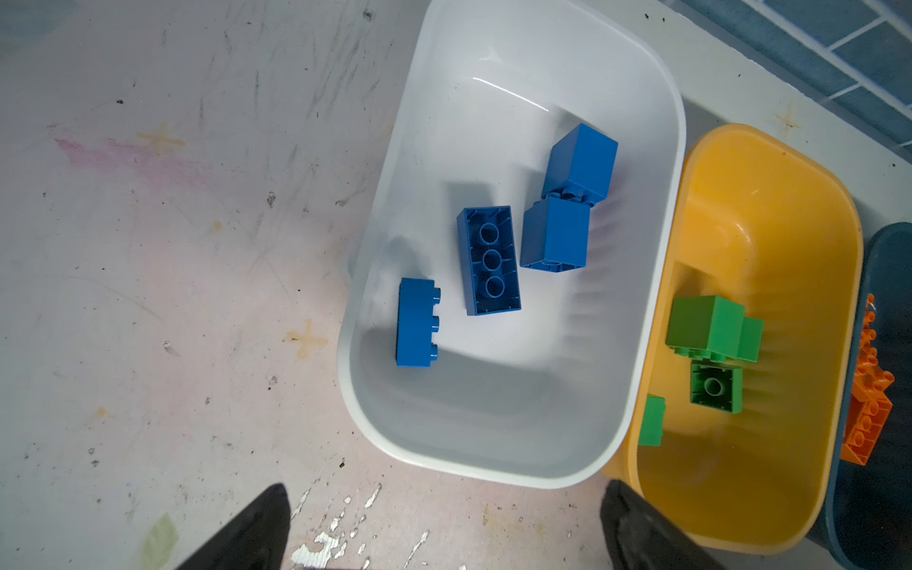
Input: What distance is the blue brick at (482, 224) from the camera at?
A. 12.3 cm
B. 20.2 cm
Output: B
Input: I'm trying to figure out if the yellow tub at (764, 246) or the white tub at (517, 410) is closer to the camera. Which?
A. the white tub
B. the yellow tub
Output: A
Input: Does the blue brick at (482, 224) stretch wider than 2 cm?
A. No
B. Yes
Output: B
